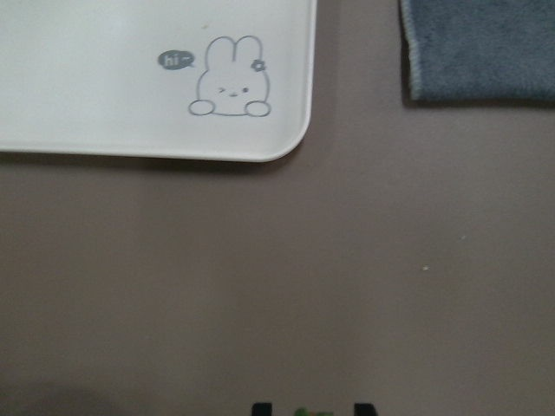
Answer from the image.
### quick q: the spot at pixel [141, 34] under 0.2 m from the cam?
No

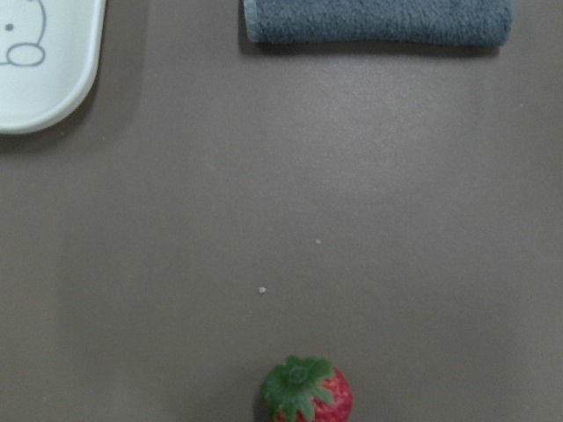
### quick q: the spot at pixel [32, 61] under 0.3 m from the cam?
Yes

